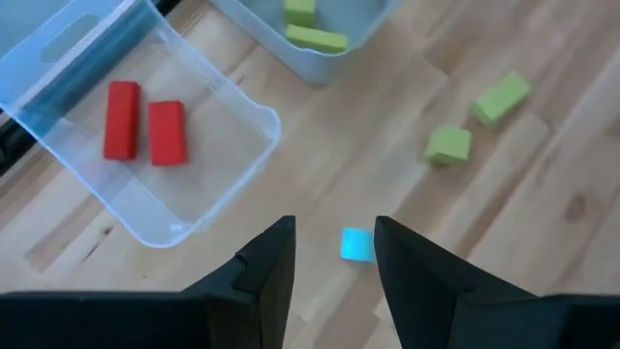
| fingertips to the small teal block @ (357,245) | 20.1cm. |
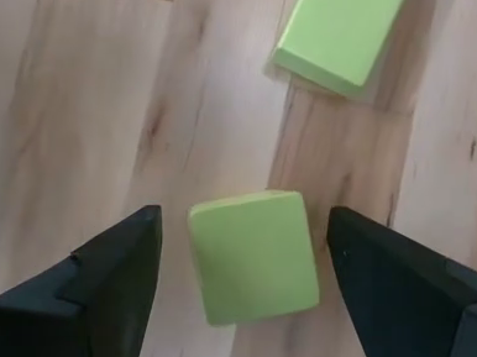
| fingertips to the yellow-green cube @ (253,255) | 0.9cm. |
